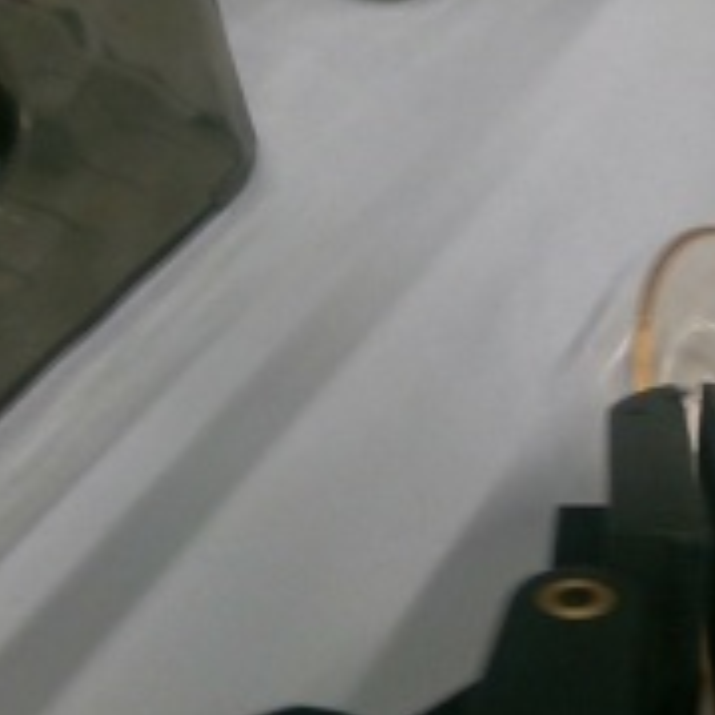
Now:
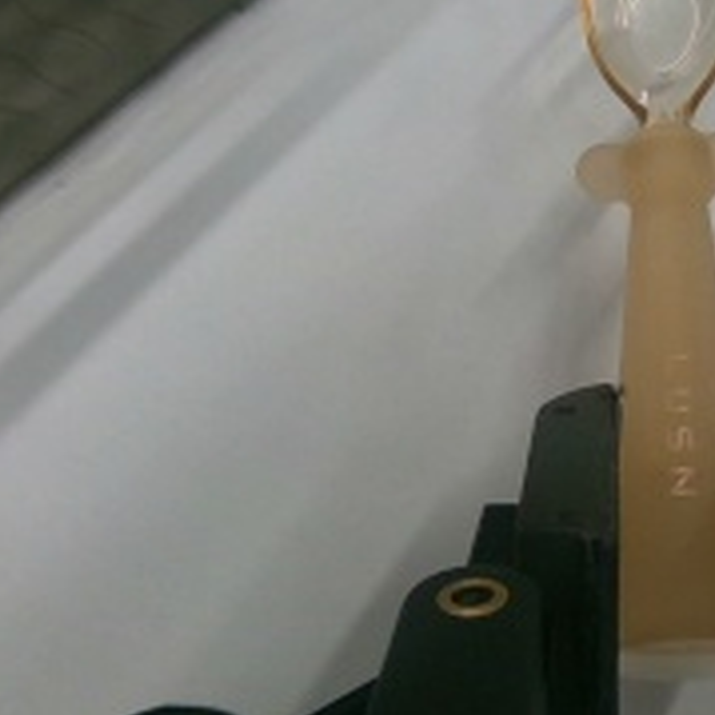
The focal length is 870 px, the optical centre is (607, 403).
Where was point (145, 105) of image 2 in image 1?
[81, 362]
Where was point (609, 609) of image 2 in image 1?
on the gripper
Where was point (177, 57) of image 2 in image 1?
[127, 285]
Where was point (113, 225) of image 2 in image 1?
[29, 564]
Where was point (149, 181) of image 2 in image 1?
[83, 488]
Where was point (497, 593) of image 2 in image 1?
on the gripper
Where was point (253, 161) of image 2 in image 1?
[231, 454]
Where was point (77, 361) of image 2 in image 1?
out of view
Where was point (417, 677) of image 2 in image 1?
on the gripper
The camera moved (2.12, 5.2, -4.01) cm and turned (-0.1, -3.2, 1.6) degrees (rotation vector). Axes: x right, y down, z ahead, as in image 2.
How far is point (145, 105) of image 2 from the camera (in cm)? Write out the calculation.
Same point in image 1: (81, 362)
Lens distortion: small
With the camera's turn undone = (81, 362) rotated by (0.1, 3.2, -1.6) degrees = (144, 375)
Shift in y = 375 − 105 = 270 px
Pixels from centre = 375 − 403 = -28 px
Depth = (focal length × move down − pixels from centre × move ahead) ÷ shift = (870 × 5.2 − (-28) × (-4.01)) ÷ 270 = (4524 − 112.28) ÷ 270 = 4411.72 ÷ 270 = 16.3 cm
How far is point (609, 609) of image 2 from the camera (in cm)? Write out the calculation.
Same point in image 1: it moves with the camera, so can't triangulate
Depth by eye ≈ 7.3 cm
